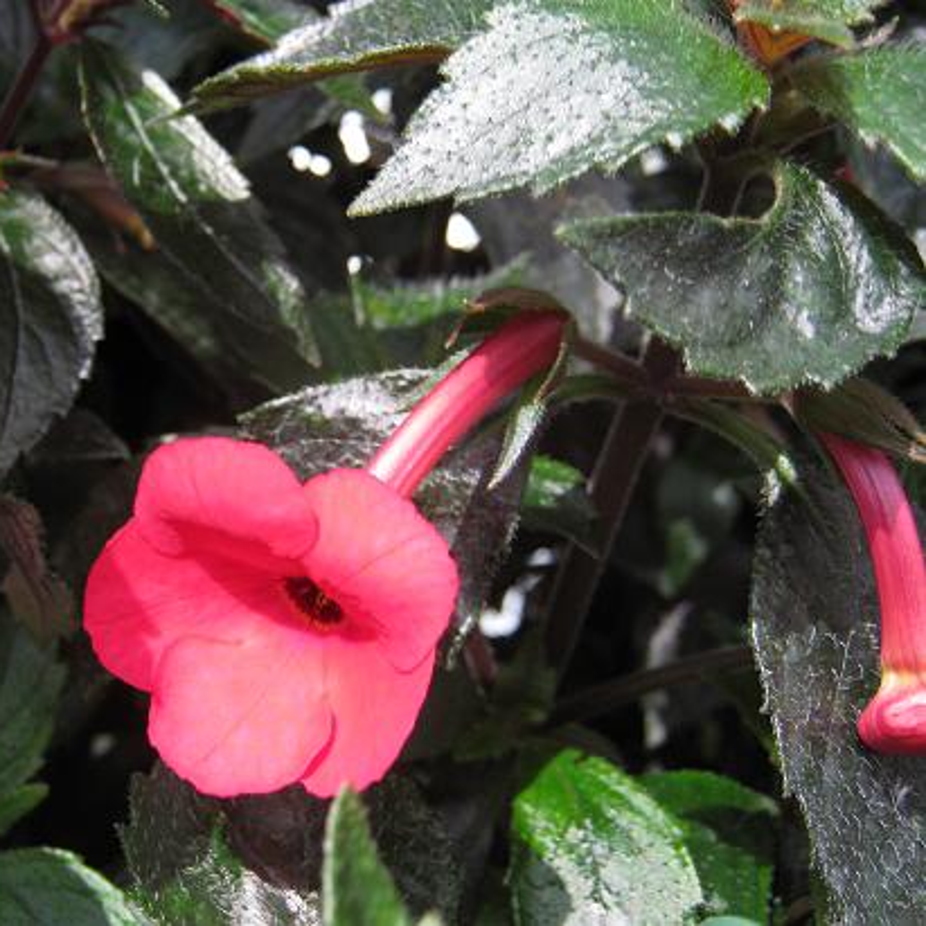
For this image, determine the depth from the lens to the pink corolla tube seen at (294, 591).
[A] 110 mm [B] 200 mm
B
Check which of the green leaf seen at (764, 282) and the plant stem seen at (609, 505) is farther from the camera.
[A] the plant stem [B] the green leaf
A
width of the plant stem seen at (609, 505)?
3 mm
